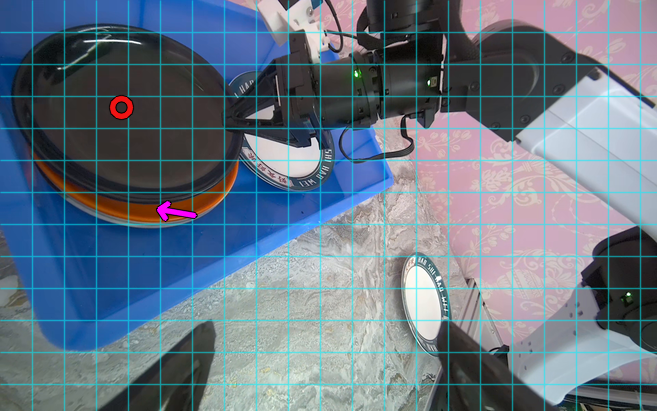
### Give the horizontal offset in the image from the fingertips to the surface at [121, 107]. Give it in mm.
Left: 171 mm.

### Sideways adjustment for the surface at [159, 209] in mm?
Left: 138 mm.

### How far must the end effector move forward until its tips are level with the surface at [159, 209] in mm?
Around 111 mm.

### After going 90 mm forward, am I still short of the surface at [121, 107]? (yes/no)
Yes.

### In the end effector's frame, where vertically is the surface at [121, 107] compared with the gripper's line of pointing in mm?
Up: 67 mm.

